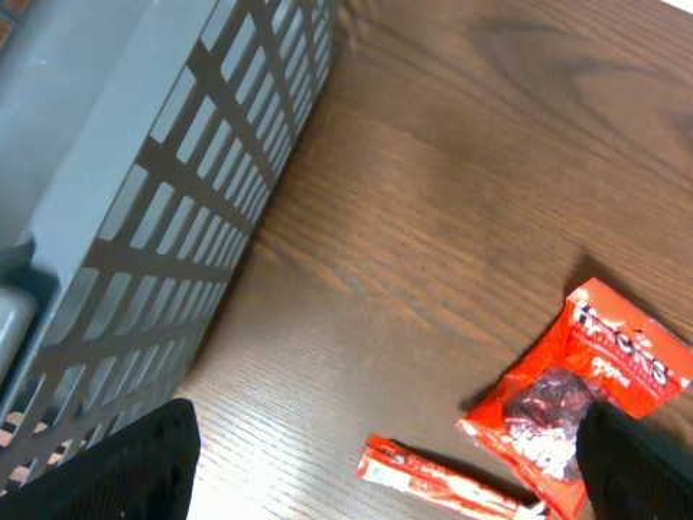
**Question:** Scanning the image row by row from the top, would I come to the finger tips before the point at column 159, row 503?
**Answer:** Yes.

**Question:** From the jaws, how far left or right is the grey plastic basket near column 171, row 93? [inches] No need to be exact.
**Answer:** Close to 2 inches to the left.

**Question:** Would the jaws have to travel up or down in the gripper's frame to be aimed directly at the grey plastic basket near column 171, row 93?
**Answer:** Go up.

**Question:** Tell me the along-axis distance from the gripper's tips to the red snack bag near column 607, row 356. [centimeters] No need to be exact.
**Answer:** Approx. 21 centimeters.

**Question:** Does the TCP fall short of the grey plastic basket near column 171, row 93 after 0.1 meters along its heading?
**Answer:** no

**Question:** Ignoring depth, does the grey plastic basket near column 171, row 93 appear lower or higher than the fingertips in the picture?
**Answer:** The grey plastic basket near column 171, row 93 is higher in the picture.

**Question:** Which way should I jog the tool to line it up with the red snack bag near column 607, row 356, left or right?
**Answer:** Right, I think.

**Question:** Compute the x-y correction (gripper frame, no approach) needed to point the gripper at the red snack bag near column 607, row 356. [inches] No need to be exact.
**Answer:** The gripper should go 7 inches to the right and 6 inches down.

